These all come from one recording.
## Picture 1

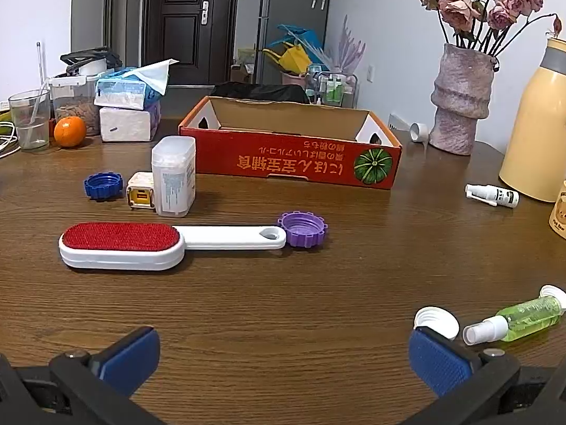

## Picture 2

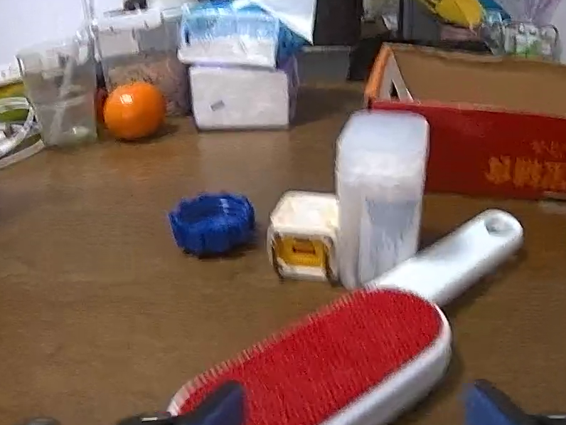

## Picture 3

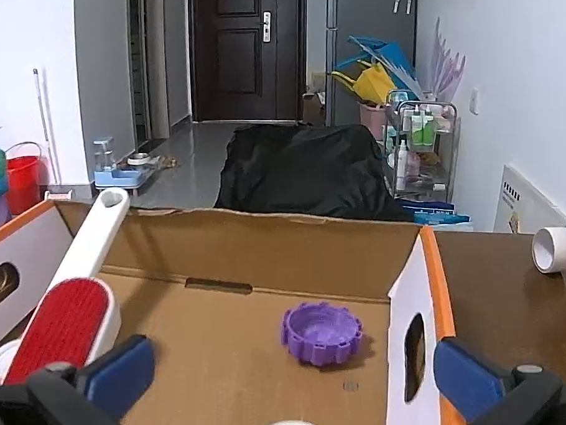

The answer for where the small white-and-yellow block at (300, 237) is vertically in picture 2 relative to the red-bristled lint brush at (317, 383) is up.
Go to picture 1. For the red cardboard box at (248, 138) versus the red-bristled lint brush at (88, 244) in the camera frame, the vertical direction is up.
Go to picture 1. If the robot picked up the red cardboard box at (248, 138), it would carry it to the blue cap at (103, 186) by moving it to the left in the frame.
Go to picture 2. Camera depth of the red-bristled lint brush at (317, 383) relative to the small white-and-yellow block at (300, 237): closer.
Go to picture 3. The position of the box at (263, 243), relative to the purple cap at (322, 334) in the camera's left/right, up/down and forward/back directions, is 4.3 cm left, 5.8 cm up and 6.5 cm forward.
